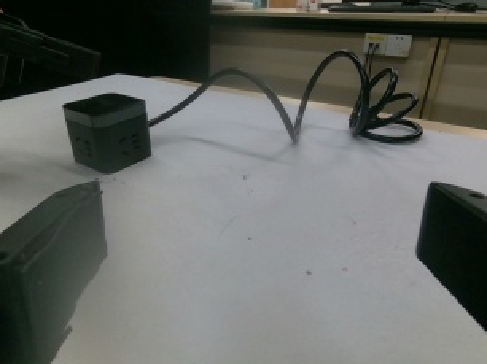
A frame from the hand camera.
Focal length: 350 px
I'm curious how wide the black cube-shaped power socket at pixel (109,131) is. Answer in a sentence. -> The true width of the black cube-shaped power socket at pixel (109,131) is 74 millimeters.
Give the depth of the coil at pixel (381,102) relative to the camera. Answer in a sentence. -> The coil at pixel (381,102) has a depth from the camera of 386 millimeters.
Depth estimate for the black cube-shaped power socket at pixel (109,131), please. Answer in a sentence. -> The depth of the black cube-shaped power socket at pixel (109,131) is 302 millimeters.
